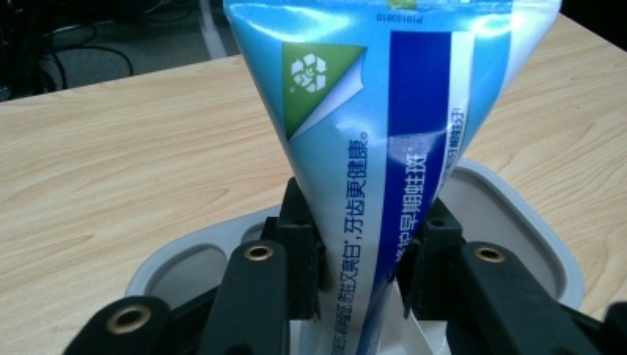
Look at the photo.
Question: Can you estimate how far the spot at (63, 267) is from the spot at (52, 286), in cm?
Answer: 1.3 cm

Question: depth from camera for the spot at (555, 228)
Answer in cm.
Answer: 26.3 cm

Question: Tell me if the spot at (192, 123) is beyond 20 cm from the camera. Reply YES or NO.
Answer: YES

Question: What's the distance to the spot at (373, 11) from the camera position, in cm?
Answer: 6.0 cm

